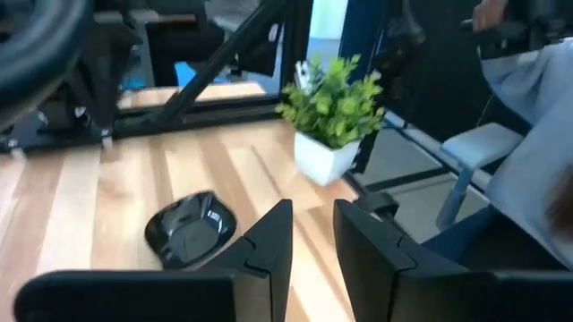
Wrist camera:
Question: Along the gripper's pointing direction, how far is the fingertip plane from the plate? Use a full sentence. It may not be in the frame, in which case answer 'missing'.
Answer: Along the gripper's pointing direction, the plate lies ahead of the fingertips by 155 mm.

